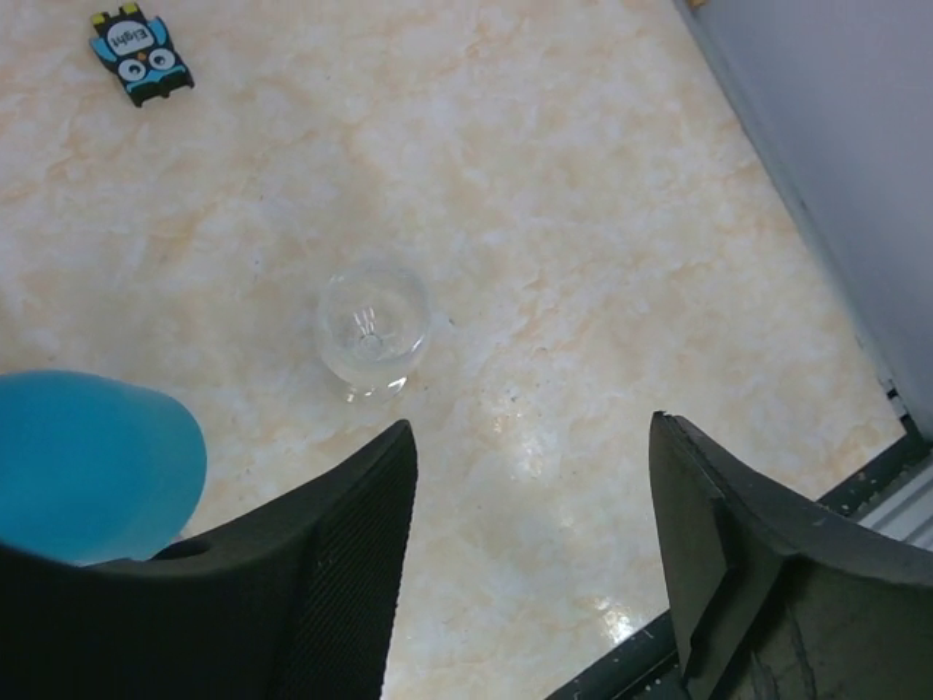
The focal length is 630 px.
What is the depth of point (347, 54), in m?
0.547
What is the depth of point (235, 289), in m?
0.483
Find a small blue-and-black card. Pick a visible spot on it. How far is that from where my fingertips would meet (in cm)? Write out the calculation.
Where the fingertips would meet: at (541, 432), depth ≈ 14.9 cm
Small blue-and-black card: at (142, 51), depth ≈ 47.7 cm
Forward = object depth − fingertip depth = 47.7 − 14.9 = 32.8 cm
Right of the fingertips ≈ -30.6 cm
Down from the fingertips ≈ -24.8 cm
Straight-line distance = √(forward² + right² + down²) = √(32.8² + (-30.6)² + (-24.8)²) = 51.3 cm
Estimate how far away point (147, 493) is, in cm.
24.4
